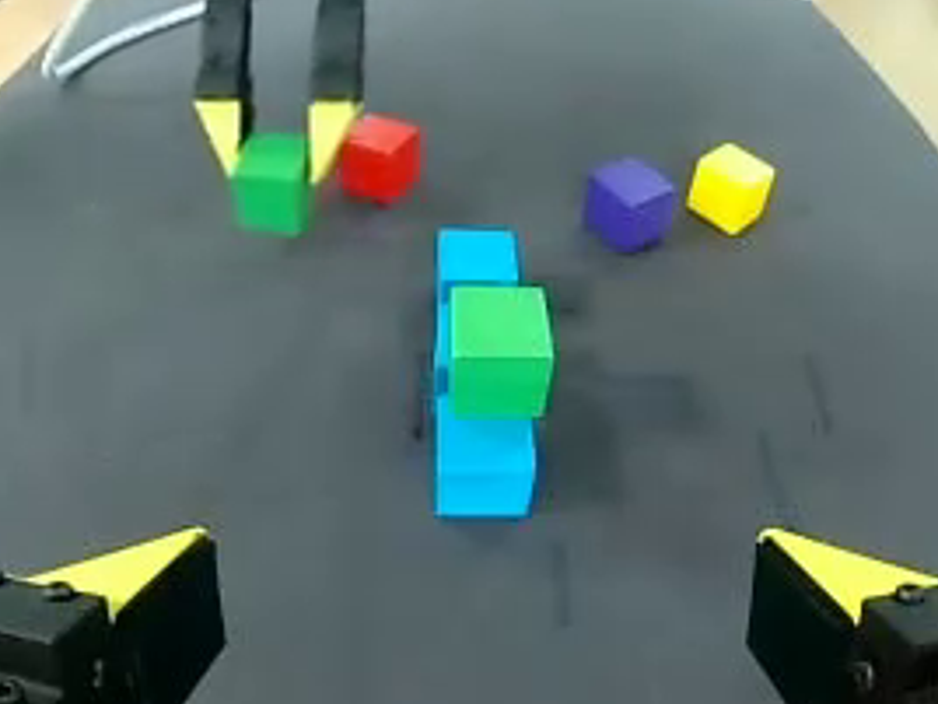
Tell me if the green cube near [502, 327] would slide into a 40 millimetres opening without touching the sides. Yes.
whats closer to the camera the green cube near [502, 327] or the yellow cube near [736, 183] The green cube, I think.
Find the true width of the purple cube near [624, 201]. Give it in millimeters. About 45 millimetres.
